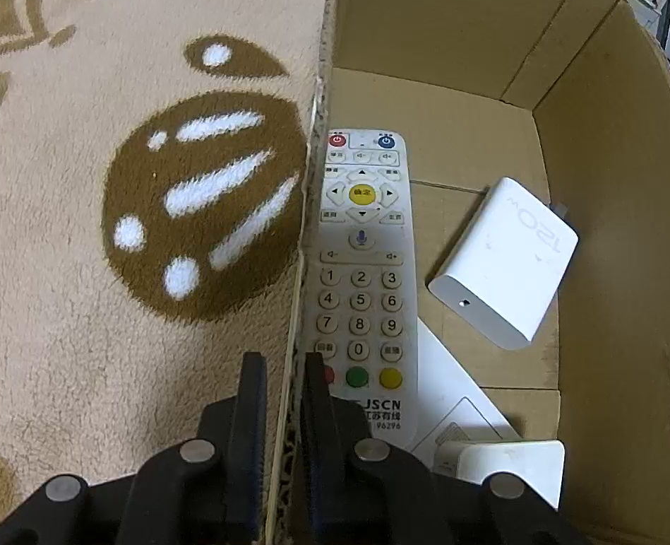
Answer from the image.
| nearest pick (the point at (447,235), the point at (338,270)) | the point at (338,270) |
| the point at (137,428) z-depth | 6.4 inches |
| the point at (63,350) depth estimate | 6.5 inches |
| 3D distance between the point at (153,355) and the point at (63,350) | 1.7 inches |
